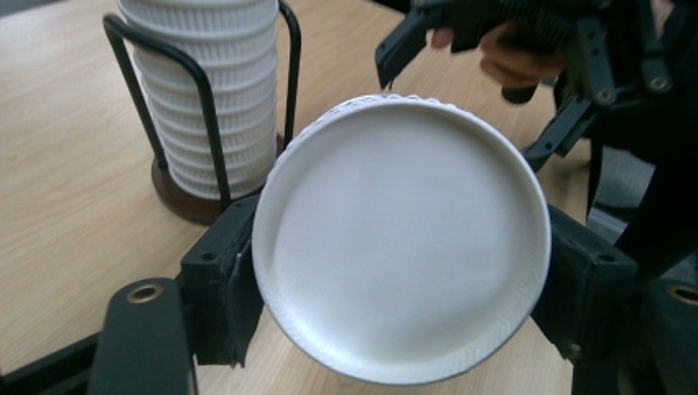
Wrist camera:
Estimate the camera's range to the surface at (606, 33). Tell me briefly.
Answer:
Approximately 18.1 centimetres.
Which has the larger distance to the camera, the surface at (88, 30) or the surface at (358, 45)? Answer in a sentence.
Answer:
The surface at (358, 45) is more distant.
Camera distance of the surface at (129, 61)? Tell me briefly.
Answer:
About 20.1 centimetres from the camera.
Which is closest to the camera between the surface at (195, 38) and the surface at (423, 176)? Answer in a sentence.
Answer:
It looks like the surface at (423, 176) is nearer.
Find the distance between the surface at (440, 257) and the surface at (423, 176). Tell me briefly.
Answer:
Estimated: 1.7 centimetres.
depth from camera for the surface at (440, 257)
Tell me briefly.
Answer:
Roughly 7.5 centimetres from the viewpoint.
